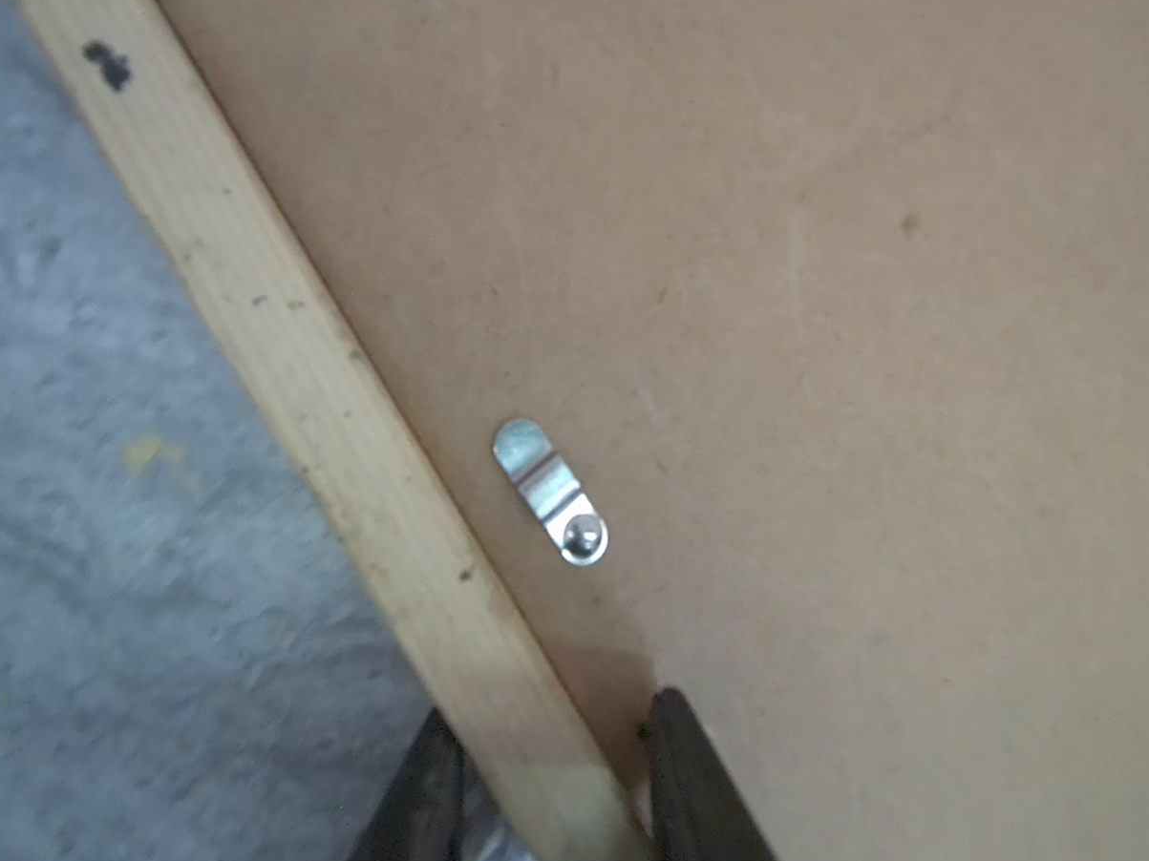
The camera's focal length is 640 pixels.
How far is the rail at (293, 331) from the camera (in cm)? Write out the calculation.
Real size ≈ 1.4 cm
Edge pixels: (234, 367), (336, 306)
Apparent size = √((336 − 234)² + (367 − 306)²) = 119 px
Distance from the camera = focal length × real size / apparent size = 640 × 1.4 / 119 = 7.5 cm
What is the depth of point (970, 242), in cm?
11.5
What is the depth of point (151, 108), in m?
0.082
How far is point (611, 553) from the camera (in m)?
0.102
